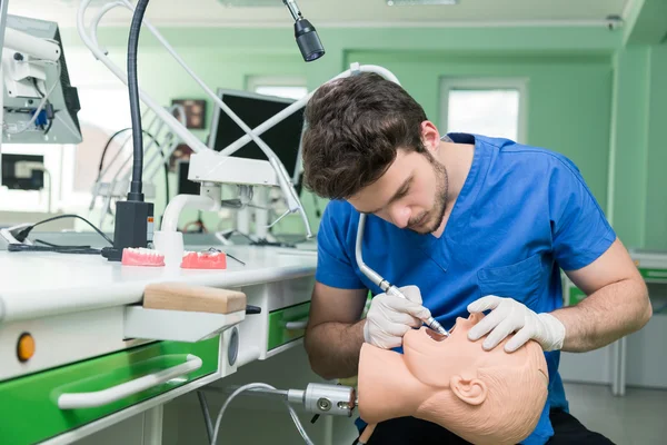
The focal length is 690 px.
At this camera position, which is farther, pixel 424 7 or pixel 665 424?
pixel 424 7

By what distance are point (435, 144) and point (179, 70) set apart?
19.9ft

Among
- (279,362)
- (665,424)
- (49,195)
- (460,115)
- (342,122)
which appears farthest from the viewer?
(460,115)

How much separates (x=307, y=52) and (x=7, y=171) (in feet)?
4.90

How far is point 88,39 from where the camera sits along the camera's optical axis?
5.15 feet

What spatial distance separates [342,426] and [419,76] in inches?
191

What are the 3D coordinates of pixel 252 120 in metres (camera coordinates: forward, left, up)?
(2.56, 0.30, 0.38)

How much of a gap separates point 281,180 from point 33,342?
0.93 metres

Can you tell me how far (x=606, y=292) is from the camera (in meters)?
1.30

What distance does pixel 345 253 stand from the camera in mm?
1449

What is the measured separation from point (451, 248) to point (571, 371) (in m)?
3.51

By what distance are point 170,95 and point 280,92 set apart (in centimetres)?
112

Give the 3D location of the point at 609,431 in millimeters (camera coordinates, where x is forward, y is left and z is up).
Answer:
(3373, -1347, -1016)

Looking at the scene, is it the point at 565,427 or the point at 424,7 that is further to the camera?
the point at 424,7

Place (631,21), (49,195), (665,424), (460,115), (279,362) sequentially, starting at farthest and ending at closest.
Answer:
(460,115) > (631,21) > (665,424) > (49,195) > (279,362)

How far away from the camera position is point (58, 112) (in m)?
1.67

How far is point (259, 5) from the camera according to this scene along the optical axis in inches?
221

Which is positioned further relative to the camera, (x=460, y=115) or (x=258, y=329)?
(x=460, y=115)

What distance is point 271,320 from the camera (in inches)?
52.8

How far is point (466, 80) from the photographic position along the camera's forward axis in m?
6.45

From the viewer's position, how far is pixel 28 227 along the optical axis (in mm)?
1646

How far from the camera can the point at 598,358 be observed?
441cm

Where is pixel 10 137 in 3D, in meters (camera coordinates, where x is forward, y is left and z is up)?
(1.64, 0.77, 0.20)
